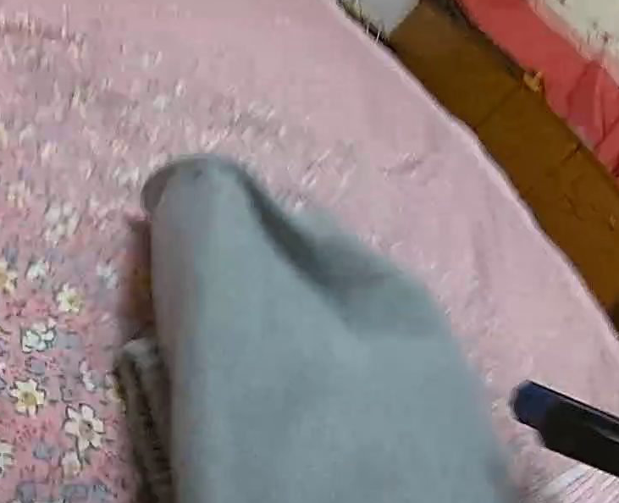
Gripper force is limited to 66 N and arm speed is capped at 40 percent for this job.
Distance from camera to the spot at (603, 483): does it exceed 9.7 in? yes
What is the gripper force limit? The gripper force limit is 66 N.
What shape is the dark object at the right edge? It is long and narrow with a blunt end.
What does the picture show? A grey cloth lies on a pink floral bedspread or sheet, with a dark, pen-like object at the right edge and brown and red surfaces in the upper right corner.
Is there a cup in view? No, there isn't.
The spot at (179, 177) vs the point at (615, 81), which is nearer the lens? the spot at (179, 177)
Distance of the spot at (195, 218) from the lens? 6.8 in
Quick sanity check: the spot at (543, 201) more than 30 in out from the camera? yes
